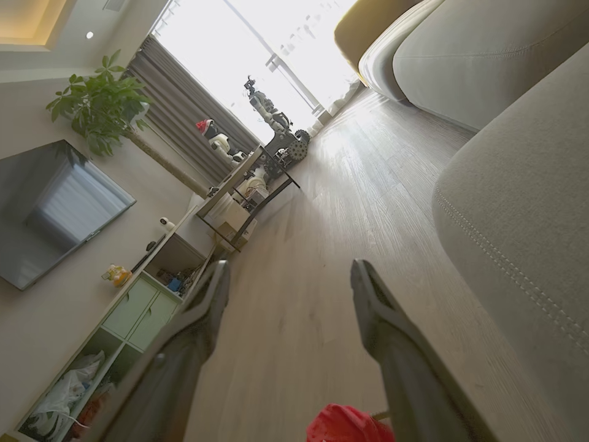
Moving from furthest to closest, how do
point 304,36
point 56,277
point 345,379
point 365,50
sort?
1. point 304,36
2. point 365,50
3. point 56,277
4. point 345,379

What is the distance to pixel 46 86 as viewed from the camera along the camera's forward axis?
3.00 metres

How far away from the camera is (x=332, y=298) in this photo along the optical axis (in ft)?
3.51

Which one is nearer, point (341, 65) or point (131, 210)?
point (131, 210)

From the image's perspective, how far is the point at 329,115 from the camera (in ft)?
12.30

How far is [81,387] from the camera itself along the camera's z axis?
1.41 metres

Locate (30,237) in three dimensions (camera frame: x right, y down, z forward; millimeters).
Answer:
(-1675, 104, 1861)

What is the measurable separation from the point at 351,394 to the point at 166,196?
2.94m

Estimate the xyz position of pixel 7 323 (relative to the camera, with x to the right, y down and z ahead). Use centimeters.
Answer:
(-150.1, 53.8, 151.3)

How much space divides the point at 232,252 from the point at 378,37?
2083 millimetres

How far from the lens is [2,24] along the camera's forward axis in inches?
97.80

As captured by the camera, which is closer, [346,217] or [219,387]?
[219,387]

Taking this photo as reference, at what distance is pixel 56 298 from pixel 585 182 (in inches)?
91.11

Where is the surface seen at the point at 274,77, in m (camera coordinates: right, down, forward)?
(-0.246, -1.760, 3.720)

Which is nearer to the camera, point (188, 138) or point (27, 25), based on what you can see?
point (27, 25)

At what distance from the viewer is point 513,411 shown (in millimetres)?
471

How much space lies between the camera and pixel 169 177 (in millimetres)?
3453

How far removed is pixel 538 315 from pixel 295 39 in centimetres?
395.5

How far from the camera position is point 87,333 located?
1.50 meters

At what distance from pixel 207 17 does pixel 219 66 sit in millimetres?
556

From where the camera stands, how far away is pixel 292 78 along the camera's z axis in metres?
3.68

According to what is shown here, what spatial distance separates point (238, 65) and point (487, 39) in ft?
11.89

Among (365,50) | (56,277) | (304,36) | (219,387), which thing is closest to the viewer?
(219,387)
